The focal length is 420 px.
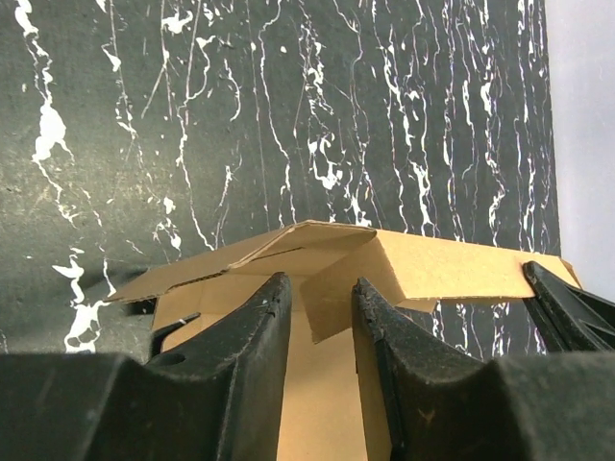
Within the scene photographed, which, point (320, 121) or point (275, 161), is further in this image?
point (320, 121)

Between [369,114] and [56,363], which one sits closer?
[56,363]

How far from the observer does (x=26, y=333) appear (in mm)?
201

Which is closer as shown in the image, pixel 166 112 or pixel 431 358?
pixel 431 358

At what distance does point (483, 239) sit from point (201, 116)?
1.246ft

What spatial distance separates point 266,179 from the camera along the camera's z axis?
0.29 meters

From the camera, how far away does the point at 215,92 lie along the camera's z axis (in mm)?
270

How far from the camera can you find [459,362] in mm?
73

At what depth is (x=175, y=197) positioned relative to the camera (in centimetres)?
25.1

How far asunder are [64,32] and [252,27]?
120 millimetres

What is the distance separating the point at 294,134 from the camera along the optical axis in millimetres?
312

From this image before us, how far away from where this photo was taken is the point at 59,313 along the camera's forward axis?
0.690ft

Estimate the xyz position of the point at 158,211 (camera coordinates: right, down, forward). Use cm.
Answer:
(-8.6, -1.1, 24.4)

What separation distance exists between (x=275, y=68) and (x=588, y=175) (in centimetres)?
61.8

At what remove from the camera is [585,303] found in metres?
0.22

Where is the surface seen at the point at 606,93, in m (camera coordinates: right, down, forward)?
(0.481, -0.220, 0.641)

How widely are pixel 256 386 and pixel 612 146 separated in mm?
769
